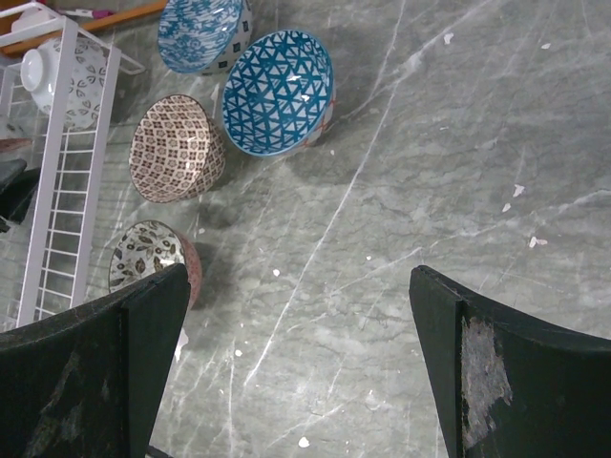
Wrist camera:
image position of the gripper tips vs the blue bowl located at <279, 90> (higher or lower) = lower
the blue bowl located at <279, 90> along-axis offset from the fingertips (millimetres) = 266
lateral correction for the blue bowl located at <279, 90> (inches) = 1.2 left
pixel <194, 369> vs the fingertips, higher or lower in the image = lower
